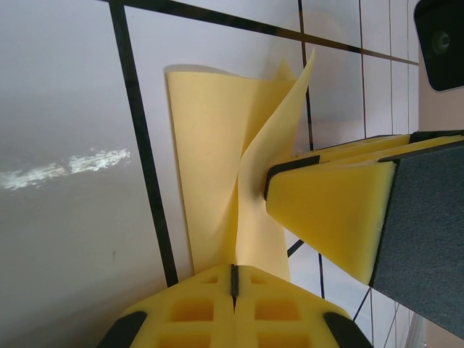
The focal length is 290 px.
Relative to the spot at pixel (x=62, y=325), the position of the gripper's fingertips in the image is higher.
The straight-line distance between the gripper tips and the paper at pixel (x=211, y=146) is 4.5cm.
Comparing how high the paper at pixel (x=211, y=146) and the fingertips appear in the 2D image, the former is higher.
